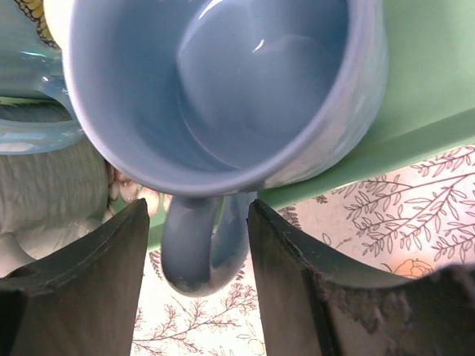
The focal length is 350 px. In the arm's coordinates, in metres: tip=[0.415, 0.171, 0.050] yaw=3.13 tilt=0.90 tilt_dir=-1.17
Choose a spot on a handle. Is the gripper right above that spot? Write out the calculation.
Handle: at (204, 257)
Going straight down, the gripper lands at: (234, 192)
Offset right in the image ≈ 0.017 m (as if seen from straight overhead; perspective puts the point's pixel left of the landing spot)
Offset up in the image ≈ -0.010 m
Image right, in the arm's axes = (cos(yaw), sin(yaw)) = (cos(3.13), sin(3.13)) = (-1.000, 0.012)
Image up, in the arm's axes = (-sin(yaw), cos(yaw)) = (-0.012, -1.000)
Move = offset right × image right + offset up × image up = 0.017 × (-1.000, 0.012) + (-0.010) × (-0.012, -1.000) = (-0.017, 0.010) m
Goal = tip + move = (0.415, 0.171) + (-0.017, 0.010) = (0.398, 0.181) m
Distance to move = √((-0.017)² + 0.010²) = 0.01972 m
Lined up (within 0.02 m)? 0.01972 < 0.02, so yes
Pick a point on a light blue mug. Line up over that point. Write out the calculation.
Light blue mug: at (225, 57)
Going straight down, the gripper lands at: (234, 192)
Offset right in the image ≈ 0.003 m
Offset up in the image ≈ 0.066 m
Image right, in the arm's axes = (cos(yaw), sin(yaw)) = (cos(3.13), sin(3.13)) = (-1.000, 0.012)
Image up, in the arm's axes = (-sin(yaw), cos(yaw)) = (-0.012, -1.000)
Move = offset right × image right + offset up × image up = 0.003 × (-1.000, 0.012) + 0.066 × (-0.012, -1.000) = (-0.004, -0.066) m
Goal = tip + move = (0.415, 0.171) + (-0.004, -0.066) = (0.411, 0.105) m
Distance to move = √((-0.004)² + (-0.066)²) = 0.066 m
Lined up to begin with (within 0.02 m)? 0.066 ≥ 0.02, so no
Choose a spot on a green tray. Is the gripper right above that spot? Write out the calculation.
Green tray: at (461, 8)
Going straight down, the gripper lands at: (234, 192)
Offset right in the image ≈ 0.096 m
Offset up in the image ≈ 0.079 m
Image right, in the arm's axes = (cos(yaw), sin(yaw)) = (cos(3.13), sin(3.13)) = (-1.000, 0.012)
Image up, in the arm's axes = (-sin(yaw), cos(yaw)) = (-0.012, -1.000)
Move = offset right × image right + offset up × image up = 0.096 × (-1.000, 0.012) + 0.079 × (-0.012, -1.000) = (-0.097, -0.078) m
Goal = tip + move = (0.415, 0.171) + (-0.097, -0.078) = (0.318, 0.093) m
Distance to move = √((-0.097)² + (-0.078)²) = 0.124 m
Lined up (within 0.02 m)? 0.124 ≥ 0.02, so no
